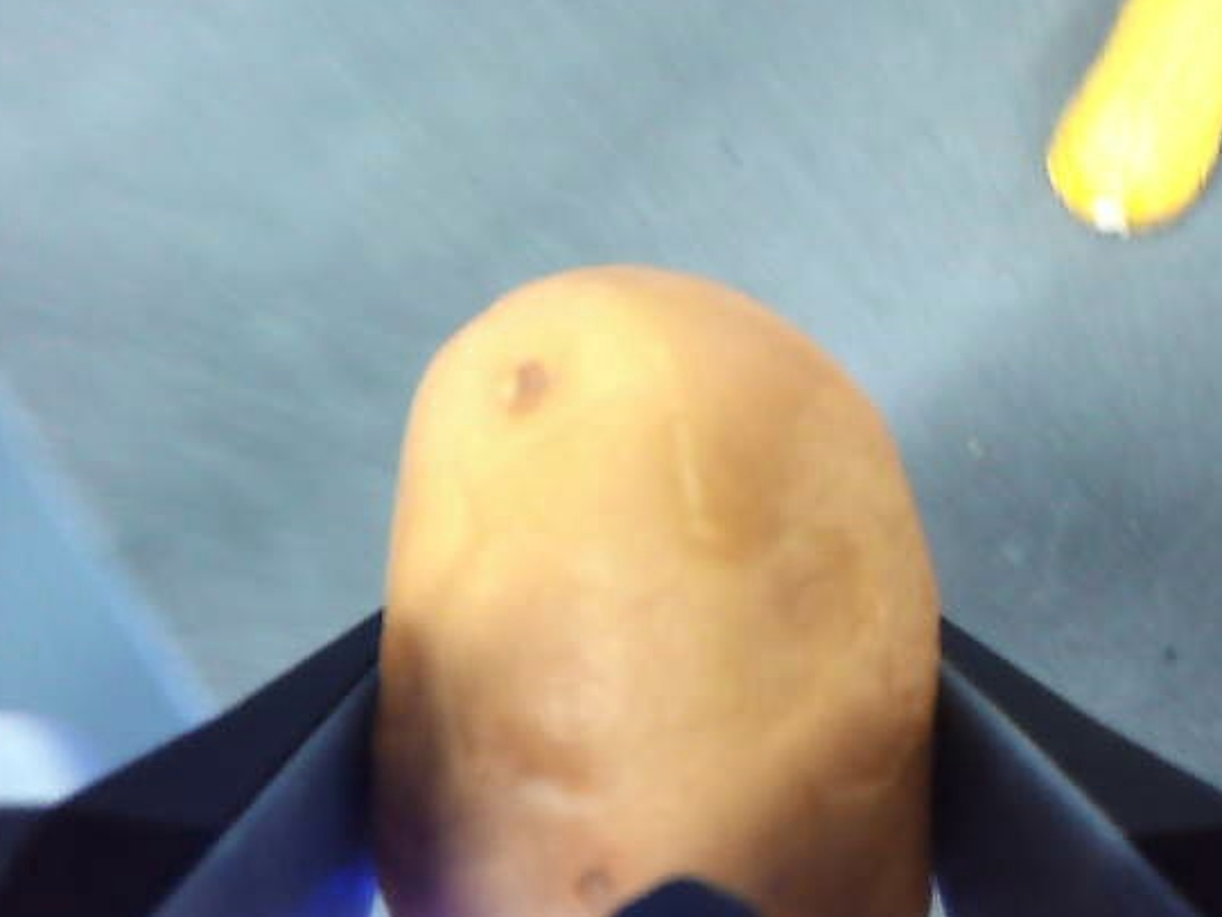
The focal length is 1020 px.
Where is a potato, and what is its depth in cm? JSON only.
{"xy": [660, 638], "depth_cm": 8.2}
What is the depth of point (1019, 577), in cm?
32.2
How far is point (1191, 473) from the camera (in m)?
0.327
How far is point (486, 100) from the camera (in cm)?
36.9
